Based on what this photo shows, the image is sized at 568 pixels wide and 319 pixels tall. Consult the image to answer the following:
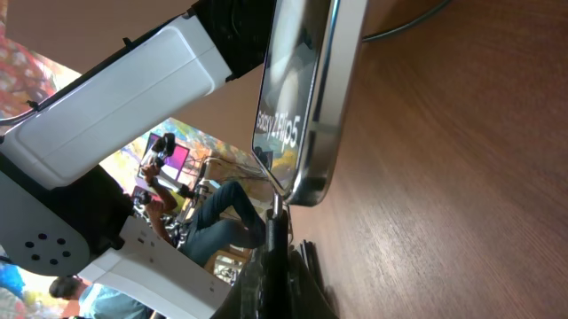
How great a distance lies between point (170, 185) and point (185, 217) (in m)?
0.32

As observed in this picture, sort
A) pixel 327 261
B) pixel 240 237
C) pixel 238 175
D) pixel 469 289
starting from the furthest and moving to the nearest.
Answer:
pixel 238 175, pixel 240 237, pixel 327 261, pixel 469 289

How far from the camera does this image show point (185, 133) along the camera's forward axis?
8.119ft

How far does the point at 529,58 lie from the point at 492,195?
0.17 metres

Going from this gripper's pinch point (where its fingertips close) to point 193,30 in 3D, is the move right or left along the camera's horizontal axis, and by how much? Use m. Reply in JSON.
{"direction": "left", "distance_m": 0.063}

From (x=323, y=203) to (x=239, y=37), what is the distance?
1.474ft

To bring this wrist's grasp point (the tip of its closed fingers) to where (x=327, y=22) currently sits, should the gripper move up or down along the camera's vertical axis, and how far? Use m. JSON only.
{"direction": "up", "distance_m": 0.057}

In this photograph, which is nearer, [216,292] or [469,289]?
[469,289]

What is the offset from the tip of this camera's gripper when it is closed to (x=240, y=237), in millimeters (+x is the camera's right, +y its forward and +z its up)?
(-237, 1592, -430)

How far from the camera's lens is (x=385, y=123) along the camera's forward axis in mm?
522

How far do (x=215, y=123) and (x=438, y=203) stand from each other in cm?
56.2

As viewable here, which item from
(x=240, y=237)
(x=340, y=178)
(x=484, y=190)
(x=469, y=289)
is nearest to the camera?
(x=469, y=289)

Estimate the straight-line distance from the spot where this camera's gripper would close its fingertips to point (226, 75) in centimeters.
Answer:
16.6

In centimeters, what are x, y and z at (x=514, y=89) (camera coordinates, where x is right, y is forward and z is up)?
(27.1, 33.2, 8.0)

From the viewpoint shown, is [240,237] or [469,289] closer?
[469,289]

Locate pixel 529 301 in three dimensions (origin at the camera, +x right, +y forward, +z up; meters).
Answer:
(0.214, 0.247, -0.124)

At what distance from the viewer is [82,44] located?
630 mm

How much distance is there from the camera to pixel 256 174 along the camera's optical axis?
8.493ft

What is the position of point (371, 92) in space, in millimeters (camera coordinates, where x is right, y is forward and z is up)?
(190, 607, 140)

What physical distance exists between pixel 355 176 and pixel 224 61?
38.7cm

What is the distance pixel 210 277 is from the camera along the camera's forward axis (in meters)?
0.36

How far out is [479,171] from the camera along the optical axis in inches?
13.03

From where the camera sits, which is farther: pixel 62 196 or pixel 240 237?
pixel 240 237

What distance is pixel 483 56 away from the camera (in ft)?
1.28

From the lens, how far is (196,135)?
8.157 feet

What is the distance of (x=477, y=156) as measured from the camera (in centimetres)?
33.9

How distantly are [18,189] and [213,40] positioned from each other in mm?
192
